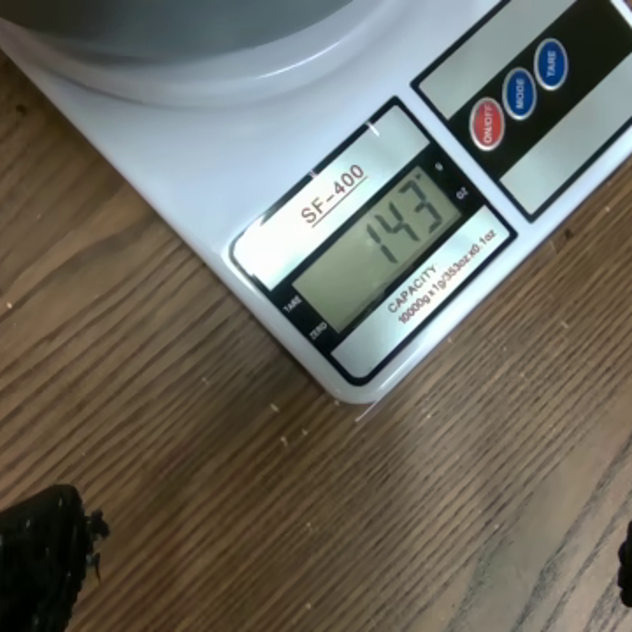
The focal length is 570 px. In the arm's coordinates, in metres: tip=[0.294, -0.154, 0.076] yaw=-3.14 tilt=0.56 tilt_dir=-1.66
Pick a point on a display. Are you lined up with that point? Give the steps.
Display: at (394, 229)
Spot straight below the gripper: (349, 451)
Offset right in the image ≈ 0.011 m
Offset up in the image ≈ 0.066 m
Image right, in the arm's axes = (cos(yaw), sin(yaw)) = (cos(-3.14), sin(-3.14)) = (-1.000, -0.002)
Image up, in the arm's axes = (-sin(yaw), cos(yaw)) = (0.002, -1.000)
Move = offset right · image right + offset up · image up = 0.011 · (-1.000, -0.002) + 0.066 · (0.002, -1.000) = (-0.011, -0.066) m
New position = tip + move = (0.294, -0.154) + (-0.011, -0.066) = (0.283, -0.220) m
Length of the move = √((-0.011)² + (-0.066)²) = 0.067 m
Lined up (within 0.02 m)? 0.067 ≥ 0.02, so no
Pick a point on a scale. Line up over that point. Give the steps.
Scale: at (157, 158)
Spot straight below the gripper: (349, 451)
Offset right in the image ≈ -0.057 m
Offset up in the image ≈ 0.083 m
Image right, in the arm's axes = (cos(yaw), sin(yaw)) = (cos(-3.14), sin(-3.14)) = (-1.000, -0.002)
Image up, in the arm's axes = (-sin(yaw), cos(yaw)) = (0.002, -1.000)
Move = offset right · image right + offset up · image up = -0.057 · (-1.000, -0.002) + 0.083 · (0.002, -1.000) = (0.057, -0.083) m
New position = tip + move = (0.294, -0.154) + (0.057, -0.083) = (0.351, -0.237) m
Length of the move = √(0.057² + (-0.083)²) = 0.101 m
Lined up to begin with (within 0.02 m)? 0.101 ≥ 0.02, so no
